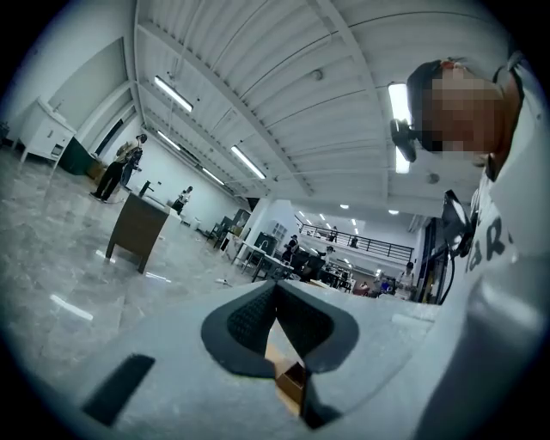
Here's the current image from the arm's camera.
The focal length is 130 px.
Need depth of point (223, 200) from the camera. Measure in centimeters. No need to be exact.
It's 536 cm away.

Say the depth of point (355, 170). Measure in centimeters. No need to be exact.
The depth is 213 cm.

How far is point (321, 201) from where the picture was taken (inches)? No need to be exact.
It's about 140 in away.

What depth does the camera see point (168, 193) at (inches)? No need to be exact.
Its depth is about 162 in.

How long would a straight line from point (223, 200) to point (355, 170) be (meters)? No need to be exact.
Around 4.94 m, point to point.

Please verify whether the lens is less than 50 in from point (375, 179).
no

